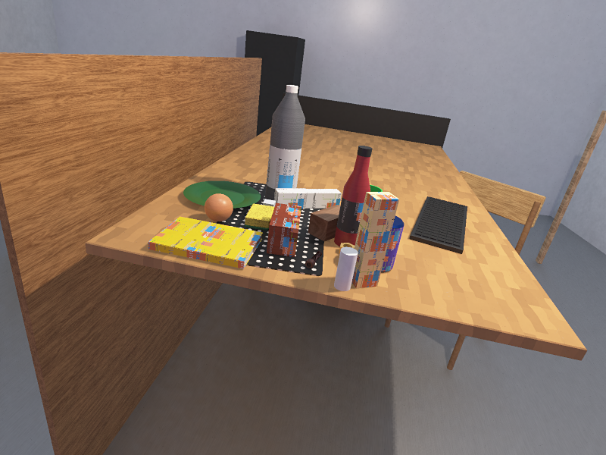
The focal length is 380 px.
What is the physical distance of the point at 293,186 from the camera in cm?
106.6

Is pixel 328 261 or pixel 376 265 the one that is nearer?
pixel 376 265

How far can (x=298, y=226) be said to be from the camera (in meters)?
0.786

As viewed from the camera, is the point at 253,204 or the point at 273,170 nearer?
the point at 253,204

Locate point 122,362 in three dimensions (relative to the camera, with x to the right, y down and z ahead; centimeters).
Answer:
(-62.0, 46.1, 129.9)

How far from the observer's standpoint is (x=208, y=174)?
1.230 m

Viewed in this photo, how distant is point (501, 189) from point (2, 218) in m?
1.956

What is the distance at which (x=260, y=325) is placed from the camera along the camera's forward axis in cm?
197.9

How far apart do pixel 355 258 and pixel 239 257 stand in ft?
0.741

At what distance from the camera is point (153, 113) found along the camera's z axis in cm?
119.5

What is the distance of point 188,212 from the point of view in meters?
0.945

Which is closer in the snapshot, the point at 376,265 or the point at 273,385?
the point at 376,265

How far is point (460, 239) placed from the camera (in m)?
0.969

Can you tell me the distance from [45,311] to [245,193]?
569 millimetres

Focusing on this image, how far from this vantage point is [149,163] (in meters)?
1.229

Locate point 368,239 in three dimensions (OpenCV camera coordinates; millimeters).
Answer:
(119, 21, 687)

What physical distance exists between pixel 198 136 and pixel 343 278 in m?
1.093
